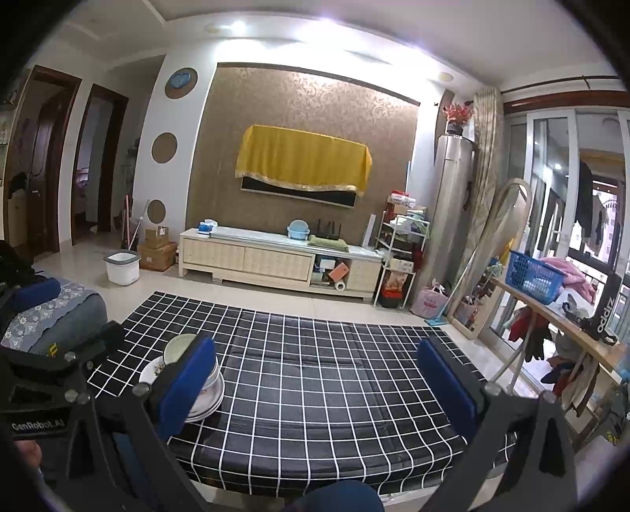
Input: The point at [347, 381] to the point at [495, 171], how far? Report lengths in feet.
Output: 8.3
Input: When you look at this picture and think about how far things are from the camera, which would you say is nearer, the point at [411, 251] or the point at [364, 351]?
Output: point at [364, 351]
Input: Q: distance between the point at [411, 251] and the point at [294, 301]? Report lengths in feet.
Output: 4.1
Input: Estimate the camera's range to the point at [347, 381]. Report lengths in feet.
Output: 1.6
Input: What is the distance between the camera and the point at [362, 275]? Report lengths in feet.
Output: 7.8
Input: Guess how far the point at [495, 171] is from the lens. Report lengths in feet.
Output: 5.8
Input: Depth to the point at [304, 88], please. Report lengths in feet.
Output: 6.4
